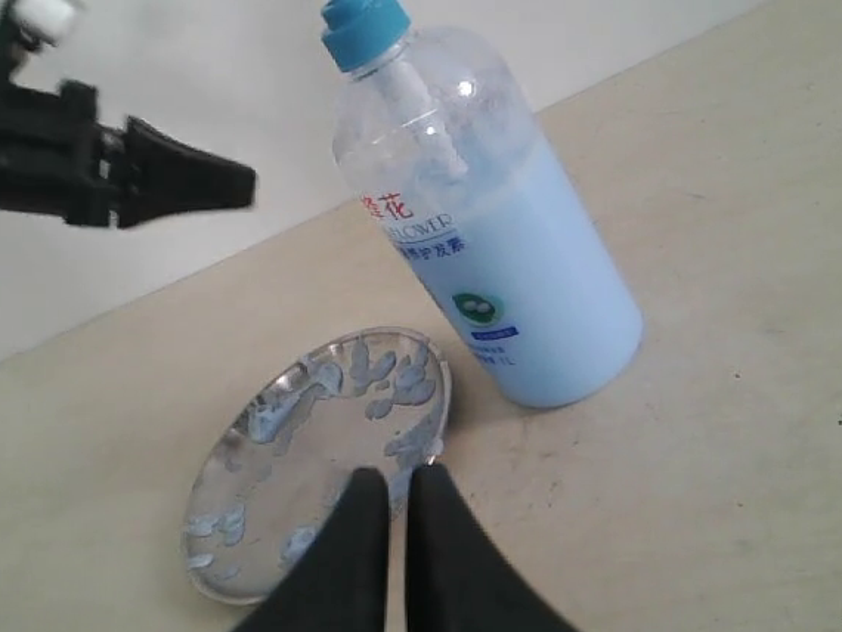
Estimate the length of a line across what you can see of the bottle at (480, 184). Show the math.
Real span ~ 8.4 cm
Edges: (387, 237), (550, 146)
Span in the image = sqrt((550 - 387)**2 + (237 - 146)**2) = 187 px
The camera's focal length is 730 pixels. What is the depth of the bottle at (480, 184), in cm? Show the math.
Depth = focal length * real span / span in the image = 730 * 8.4 / 187 = 32.8 cm
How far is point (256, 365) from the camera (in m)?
0.614
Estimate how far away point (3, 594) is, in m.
0.570
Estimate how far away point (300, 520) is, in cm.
42.9
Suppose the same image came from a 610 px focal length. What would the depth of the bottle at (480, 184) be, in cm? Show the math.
Depth = focal length * real span / span in the image = 610 * 8.4 / 187 = 27.4 cm
